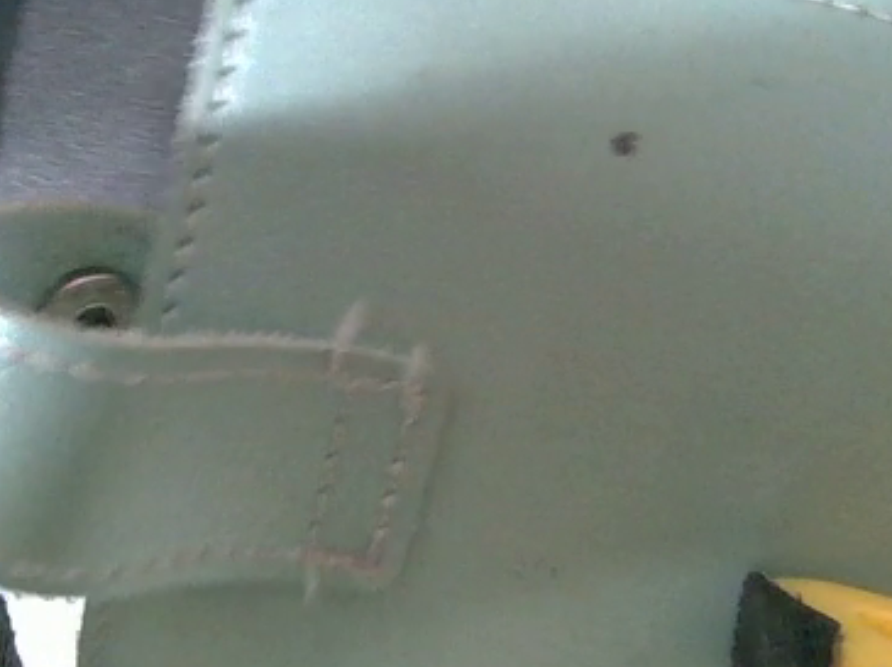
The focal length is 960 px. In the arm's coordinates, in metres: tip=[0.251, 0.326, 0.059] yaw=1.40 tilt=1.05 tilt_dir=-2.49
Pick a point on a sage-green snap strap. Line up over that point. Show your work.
Sage-green snap strap: pixel (199, 502)
Spot straight below the gripper: (378, 631)
Error right in the image ≈ 0.009 m, ignoring height (the point only appears left of the landing spot because of the viewpoint)
Error up in the image ≈ 0.014 m
Image right, in the arm's axes = (cos(yaw), sin(yaw)) = (cos(1.40), sin(1.40)) = (0.170, 0.985)
Image up, in the arm's axes = (-sin(yaw), cos(yaw)) = (-0.985, 0.170)
Move = error right * image right + error up * image up = 0.009 * (0.170, 0.985) + 0.014 * (-0.985, 0.170) = (-0.012, 0.011) m
Goal = tip + move = (0.251, 0.326) + (-0.012, 0.011) = (0.239, 0.337) m
Distance to move = sqrt((-0.012)^2 + 0.011^2) = 0.016 m
Lined up to begin with (within 0.02 m)? 0.016 < 0.02, so yes
